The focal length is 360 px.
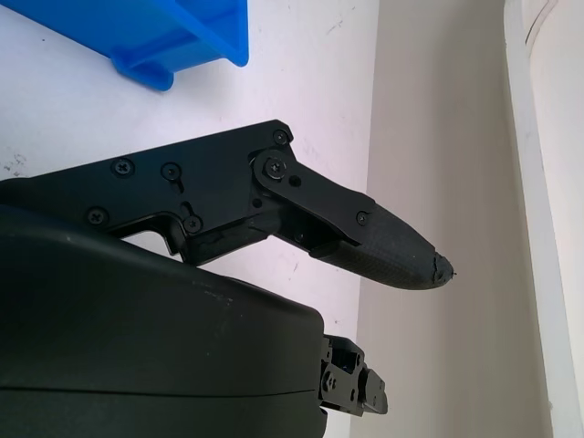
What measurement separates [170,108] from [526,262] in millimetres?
454

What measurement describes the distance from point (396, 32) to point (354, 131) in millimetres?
280

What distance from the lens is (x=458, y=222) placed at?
1.693 feet

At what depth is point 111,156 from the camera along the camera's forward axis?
0.672 feet

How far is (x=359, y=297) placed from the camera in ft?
1.705

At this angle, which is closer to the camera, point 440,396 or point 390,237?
point 390,237

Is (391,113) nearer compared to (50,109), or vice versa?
(50,109)

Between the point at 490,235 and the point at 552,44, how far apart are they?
1.470ft

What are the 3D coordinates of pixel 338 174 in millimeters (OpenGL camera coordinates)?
(52, 61, -487)

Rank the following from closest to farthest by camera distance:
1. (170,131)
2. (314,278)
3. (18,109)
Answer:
(18,109)
(170,131)
(314,278)

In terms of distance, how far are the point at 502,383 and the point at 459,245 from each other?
0.179m

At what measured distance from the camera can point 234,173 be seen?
0.272ft

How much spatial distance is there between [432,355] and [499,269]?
0.142 metres

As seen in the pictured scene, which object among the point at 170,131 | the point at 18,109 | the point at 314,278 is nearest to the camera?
the point at 18,109

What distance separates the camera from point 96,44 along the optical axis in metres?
0.193

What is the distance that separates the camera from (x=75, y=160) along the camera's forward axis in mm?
187

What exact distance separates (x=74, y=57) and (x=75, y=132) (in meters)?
0.041

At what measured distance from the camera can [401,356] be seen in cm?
47.5

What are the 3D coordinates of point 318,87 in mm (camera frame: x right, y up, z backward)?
(23, 168, -453)

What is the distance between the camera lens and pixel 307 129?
41.6 cm

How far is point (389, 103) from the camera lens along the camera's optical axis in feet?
2.094

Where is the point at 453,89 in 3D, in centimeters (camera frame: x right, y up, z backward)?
(26.0, 21.9, -60.0)

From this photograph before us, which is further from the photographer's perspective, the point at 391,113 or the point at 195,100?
the point at 391,113
